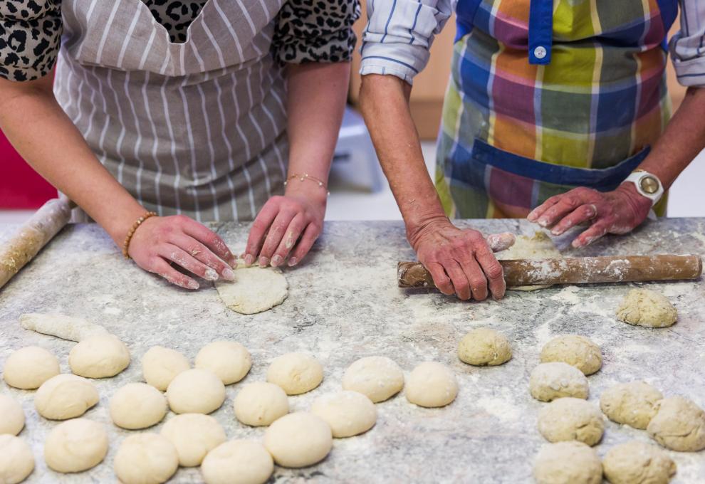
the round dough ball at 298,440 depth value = 1.32 metres.
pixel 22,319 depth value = 1.57 metres.
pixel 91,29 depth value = 1.66 metres.
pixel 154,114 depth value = 1.80 metres.
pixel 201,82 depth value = 1.78 metres.
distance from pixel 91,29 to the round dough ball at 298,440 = 0.74 metres.
